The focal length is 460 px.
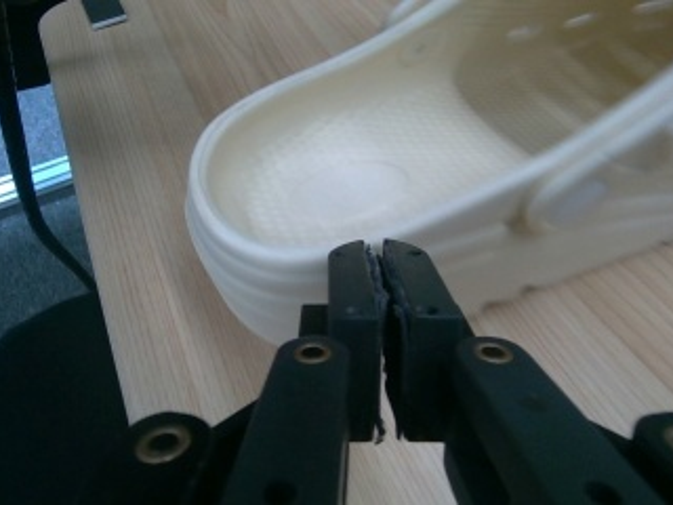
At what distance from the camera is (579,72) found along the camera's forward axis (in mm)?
223

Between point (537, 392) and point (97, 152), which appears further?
point (97, 152)

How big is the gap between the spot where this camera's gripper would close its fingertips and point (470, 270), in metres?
0.033

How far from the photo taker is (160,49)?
0.251m

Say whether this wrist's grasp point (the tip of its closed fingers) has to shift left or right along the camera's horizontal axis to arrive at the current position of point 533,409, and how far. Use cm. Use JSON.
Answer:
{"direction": "right", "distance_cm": 1.7}

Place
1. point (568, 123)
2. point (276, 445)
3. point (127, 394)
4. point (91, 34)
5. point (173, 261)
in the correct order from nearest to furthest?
point (276, 445) → point (127, 394) → point (173, 261) → point (568, 123) → point (91, 34)

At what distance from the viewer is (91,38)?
25.8 centimetres

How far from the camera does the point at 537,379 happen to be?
0.212 feet

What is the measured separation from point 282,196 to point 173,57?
142 mm

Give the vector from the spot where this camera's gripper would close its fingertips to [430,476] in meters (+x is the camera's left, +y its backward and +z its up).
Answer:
(-0.019, -0.020, -0.057)

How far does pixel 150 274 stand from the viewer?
172mm

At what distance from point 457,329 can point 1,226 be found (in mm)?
1119

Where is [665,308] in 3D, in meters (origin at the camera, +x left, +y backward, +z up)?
(-0.115, -0.159, -0.020)

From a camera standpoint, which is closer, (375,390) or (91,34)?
(375,390)

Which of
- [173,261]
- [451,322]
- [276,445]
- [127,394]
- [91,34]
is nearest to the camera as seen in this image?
[276,445]

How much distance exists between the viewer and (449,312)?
75 mm

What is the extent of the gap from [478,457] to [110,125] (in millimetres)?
220

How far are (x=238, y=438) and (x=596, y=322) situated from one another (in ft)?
0.459

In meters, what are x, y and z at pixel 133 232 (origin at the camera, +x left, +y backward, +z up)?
(0.082, -0.184, 0.008)

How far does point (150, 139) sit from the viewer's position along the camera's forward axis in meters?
0.213

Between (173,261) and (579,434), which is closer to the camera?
(579,434)

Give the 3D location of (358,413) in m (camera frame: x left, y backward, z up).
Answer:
(-0.004, -0.076, -0.027)

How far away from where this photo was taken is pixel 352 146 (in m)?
0.170

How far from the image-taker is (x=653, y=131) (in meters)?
0.105

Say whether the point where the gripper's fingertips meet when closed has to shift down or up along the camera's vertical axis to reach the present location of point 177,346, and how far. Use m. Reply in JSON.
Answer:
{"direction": "down", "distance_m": 0.024}

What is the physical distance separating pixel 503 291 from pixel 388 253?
0.256 ft
